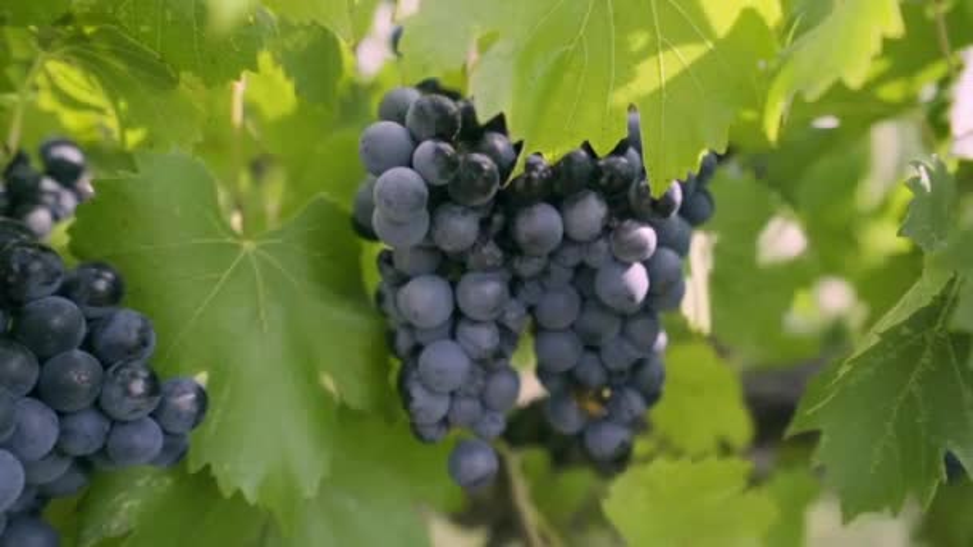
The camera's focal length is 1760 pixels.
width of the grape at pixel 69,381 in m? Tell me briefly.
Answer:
Something like 0.016 meters.
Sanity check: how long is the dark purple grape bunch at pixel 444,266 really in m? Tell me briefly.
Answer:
close to 0.121 meters
